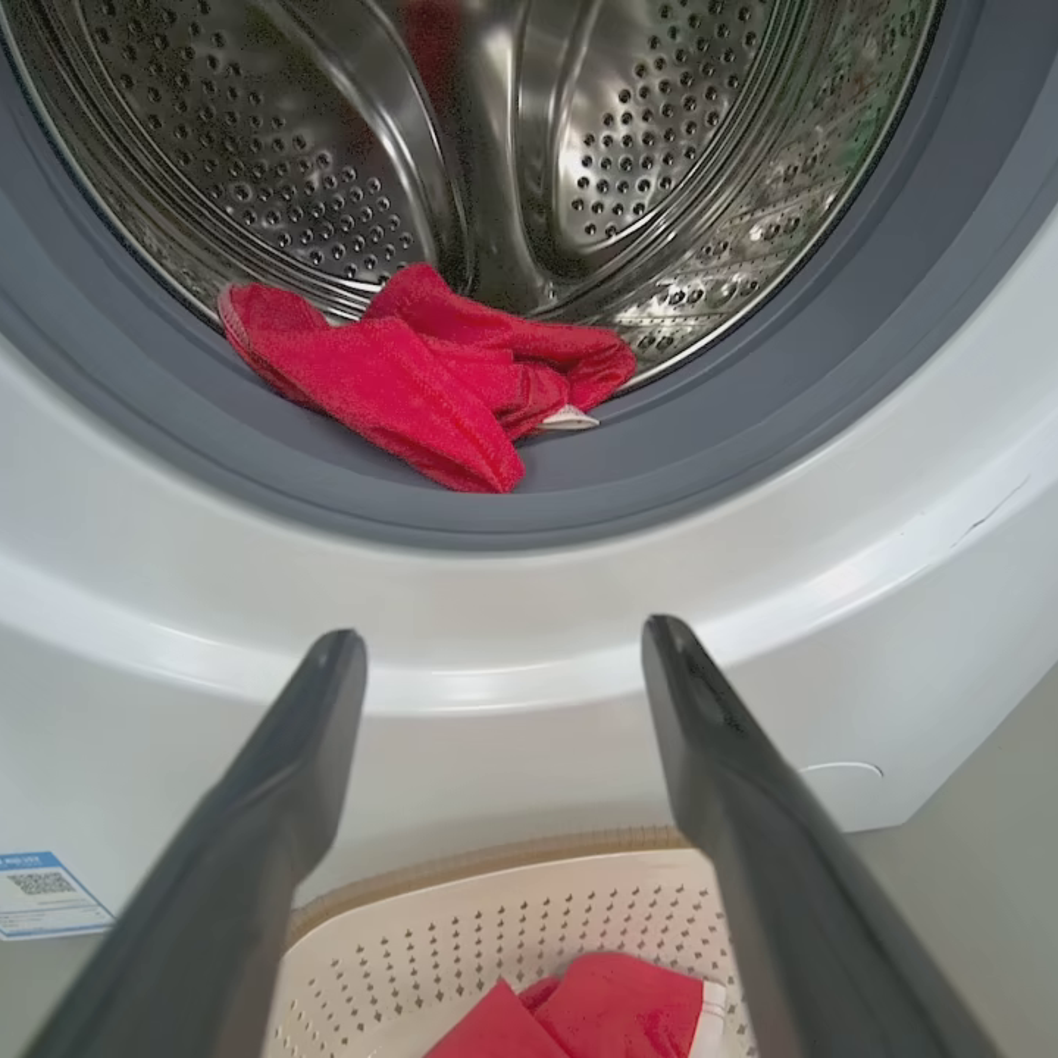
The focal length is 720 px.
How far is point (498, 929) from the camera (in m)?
0.37
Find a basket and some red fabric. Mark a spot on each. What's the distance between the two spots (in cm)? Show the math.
Basket: pixel (412, 938), depth ≈ 34.9 cm
Red fabric: pixel (438, 376), depth ≈ 26.7 cm
Offset across the image ≈ 25.9 cm
Depth offset = 34.9 − 26.7 = 8.2 cm
Straight-line distance = √(offset across the image² + depth offset²) = √(25.9² + 8.2²) = 27.2 cm
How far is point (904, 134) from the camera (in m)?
0.24
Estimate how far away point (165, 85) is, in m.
0.43
